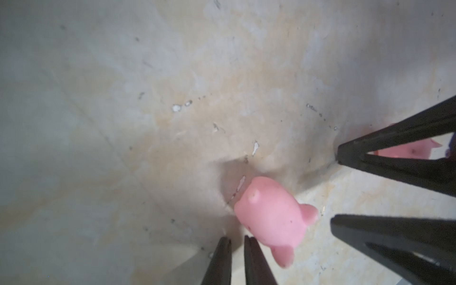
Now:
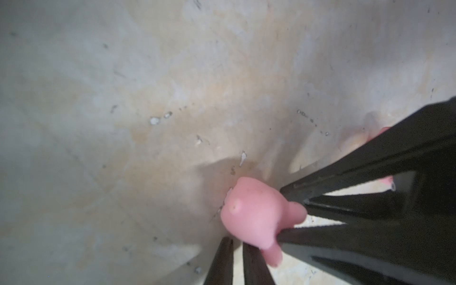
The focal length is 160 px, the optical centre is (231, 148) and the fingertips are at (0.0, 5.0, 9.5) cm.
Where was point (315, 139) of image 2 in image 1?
[324, 132]
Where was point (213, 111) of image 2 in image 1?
[229, 102]
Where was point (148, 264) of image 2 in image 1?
[165, 246]
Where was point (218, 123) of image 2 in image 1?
[233, 113]
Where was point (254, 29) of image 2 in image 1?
[267, 27]
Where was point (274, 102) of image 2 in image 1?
[285, 96]
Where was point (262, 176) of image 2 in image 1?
[273, 166]
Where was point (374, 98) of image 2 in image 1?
[381, 96]
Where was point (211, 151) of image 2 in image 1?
[227, 139]
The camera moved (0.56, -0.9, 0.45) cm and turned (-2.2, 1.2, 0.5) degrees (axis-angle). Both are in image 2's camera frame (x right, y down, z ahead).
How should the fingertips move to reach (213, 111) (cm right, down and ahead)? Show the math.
Same point in image 1: (229, 102)
Lens distortion: small
Without the rotation = (229, 102) rotated by (2.2, -1.2, -0.5) degrees = (225, 95)
Parallax in y = 95 - 111 = -16 px
Pixels from centre = 95 - 148 = -53 px
Depth = (focal length * move down - pixels from centre * move ahead) / parallax = (160 * (-0.9) - (-53) * 0.45) / (-16) = (-144 - (-23.85)) / (-16) = -120.15 / (-16) = 7.5 cm
Right of the camera = (x - centre x) * depth / focal length = (213 - 231) * 7.5 / 160 = -0.8 cm
Down from the camera = (y - centre y) * depth / focal length = (111 - 148) * 7.5 / 160 = -1.7 cm
From the fingertips = (right, down, depth) - fingertips = (-0.8, -1.7, 7.5) - (0.0, 5.0, 9.5) = (-0.8, -6.7, -2.0) cm
Would closing now pinch that exact spot? no
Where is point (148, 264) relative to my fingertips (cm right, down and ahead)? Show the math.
Same point in image 1: (165, 246)
Lens distortion: small
Without the rotation = (165, 246) rotated by (2.2, -1.2, -0.5) degrees = (163, 239)
Parallax in y = 239 - 264 = -25 px
Pixels from centre = 239 - 148 = 91 px
Depth = (focal length * move down - pixels from centre * move ahead) / parallax = (160 * (-0.9) - 91 * 0.45) / (-25) = (-144 - 40.95) / (-25) = -184.95 / (-25) = 7.4 cm
Right of the camera: about -3.9 cm
Down from the camera: about 5.0 cm
From the fingertips = (right, down, depth) - fingertips = (-3.9, 5.0, 7.4) - (0.0, 5.0, 9.5) = (-3.9, 0.0, -2.1) cm
Would closing now pinch that exact spot? maybe
